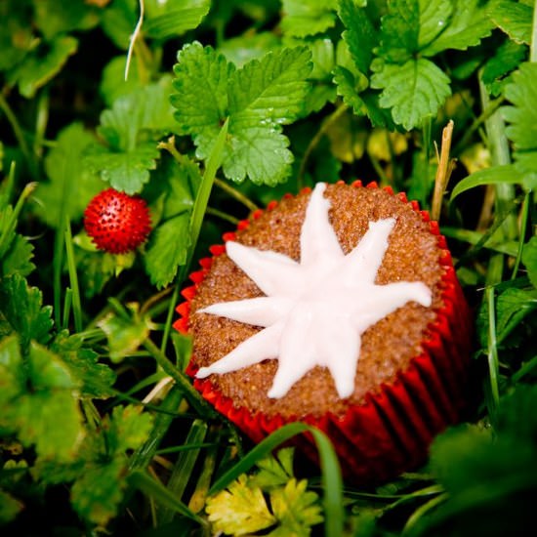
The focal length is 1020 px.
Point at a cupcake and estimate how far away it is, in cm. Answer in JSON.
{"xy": [333, 325], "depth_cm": 20.7}
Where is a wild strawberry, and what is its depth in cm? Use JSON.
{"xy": [117, 222], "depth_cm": 24.6}
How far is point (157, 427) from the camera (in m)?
0.241
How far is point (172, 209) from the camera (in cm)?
25.7
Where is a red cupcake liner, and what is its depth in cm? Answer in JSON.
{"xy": [388, 409], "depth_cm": 20.3}
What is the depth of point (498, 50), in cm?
24.6
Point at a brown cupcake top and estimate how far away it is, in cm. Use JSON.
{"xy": [375, 341], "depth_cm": 20.6}
